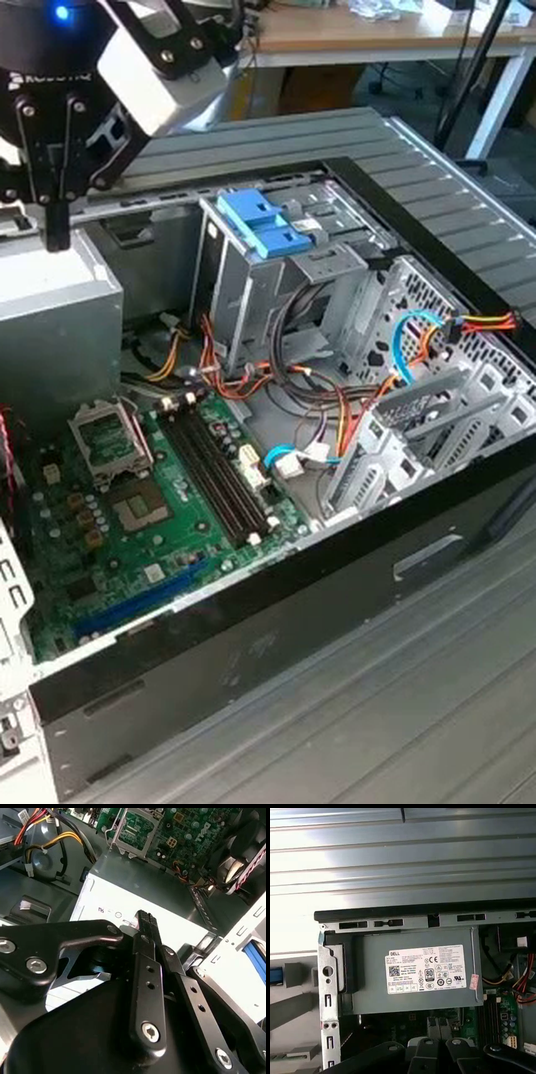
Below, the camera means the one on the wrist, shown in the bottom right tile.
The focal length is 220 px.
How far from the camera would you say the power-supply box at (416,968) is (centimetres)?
21.5 centimetres

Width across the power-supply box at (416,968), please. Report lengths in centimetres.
7.7 centimetres

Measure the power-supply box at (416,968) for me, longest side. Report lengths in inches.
4.8 inches

